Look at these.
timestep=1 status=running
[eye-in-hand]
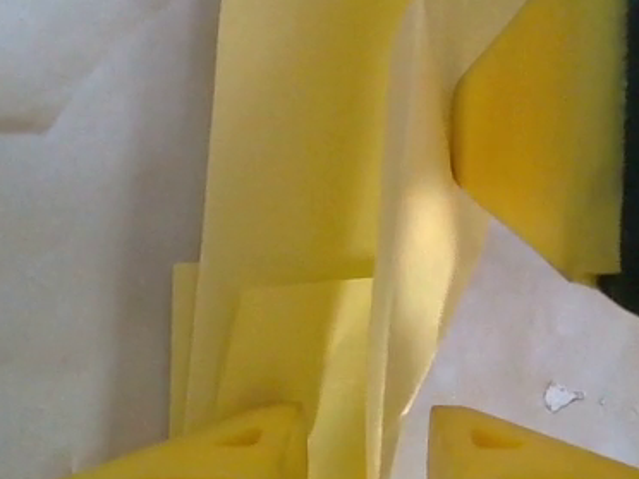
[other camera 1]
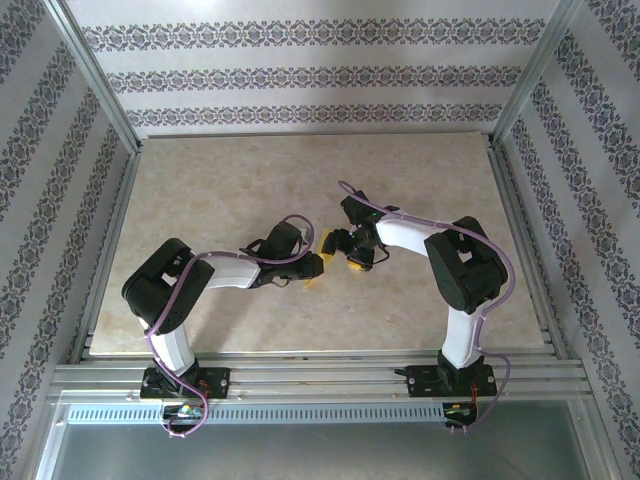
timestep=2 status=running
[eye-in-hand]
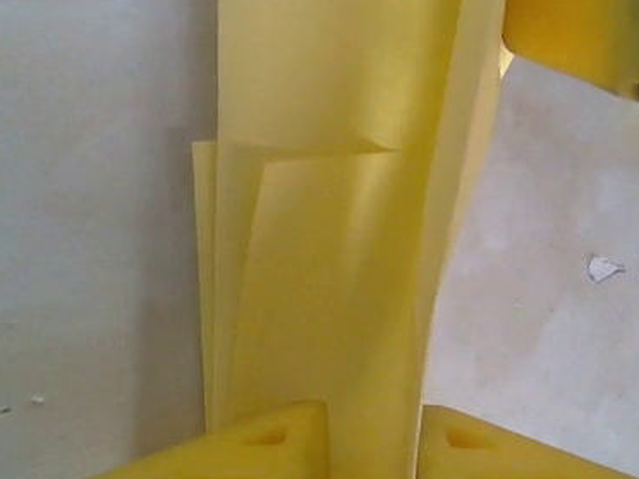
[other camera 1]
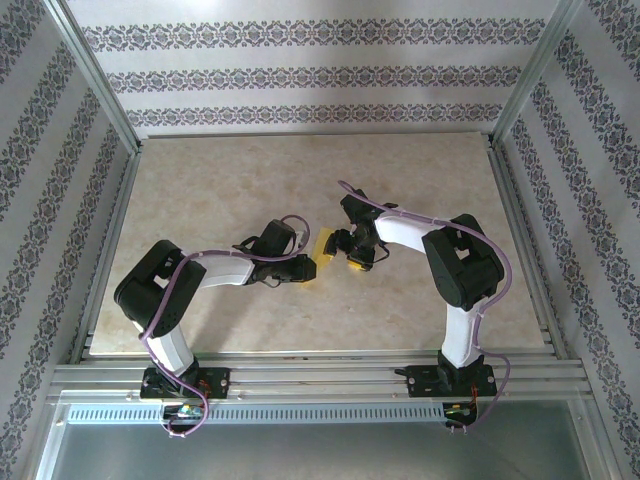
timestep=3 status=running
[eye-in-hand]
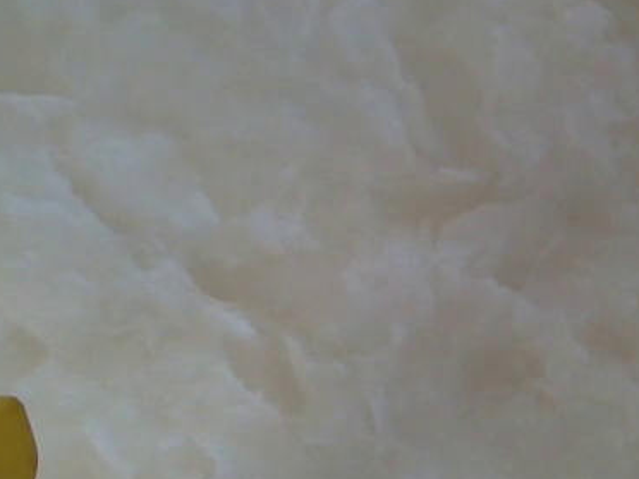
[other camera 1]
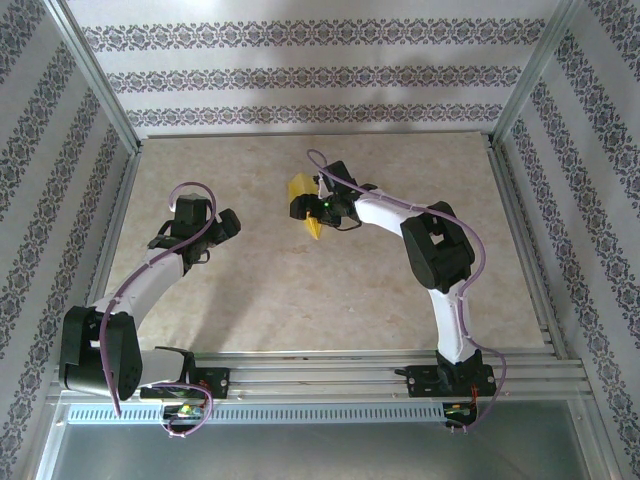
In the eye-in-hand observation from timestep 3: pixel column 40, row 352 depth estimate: 18.3 cm
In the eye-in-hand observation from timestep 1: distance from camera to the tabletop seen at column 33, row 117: 7.8 cm
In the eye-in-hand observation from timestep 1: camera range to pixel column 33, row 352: 8.0 cm
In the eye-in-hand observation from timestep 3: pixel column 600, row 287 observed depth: 23.0 cm
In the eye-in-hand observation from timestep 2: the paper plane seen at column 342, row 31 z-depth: 9.1 cm
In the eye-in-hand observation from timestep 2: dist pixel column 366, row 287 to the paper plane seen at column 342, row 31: 3.6 cm
